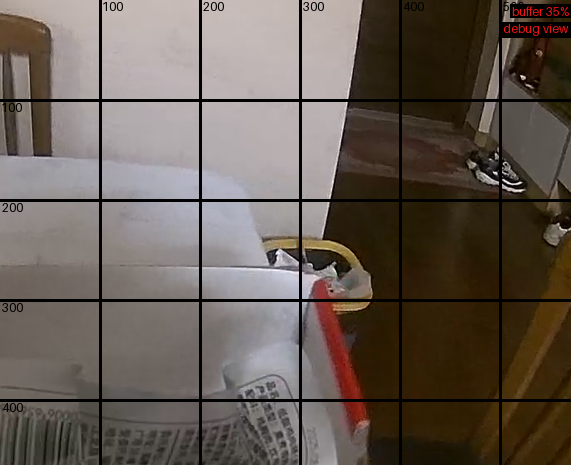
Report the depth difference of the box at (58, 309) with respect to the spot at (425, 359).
-52.8 inches

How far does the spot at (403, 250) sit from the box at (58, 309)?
72.7 inches

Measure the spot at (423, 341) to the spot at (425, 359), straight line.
3.0 inches

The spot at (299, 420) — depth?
5.9 inches

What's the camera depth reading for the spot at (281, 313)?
12.6 inches

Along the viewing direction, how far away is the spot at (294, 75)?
50.1 inches

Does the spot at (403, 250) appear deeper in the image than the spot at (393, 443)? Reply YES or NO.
YES

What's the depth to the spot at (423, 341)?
66.8 inches

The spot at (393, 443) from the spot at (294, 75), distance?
30.9 inches

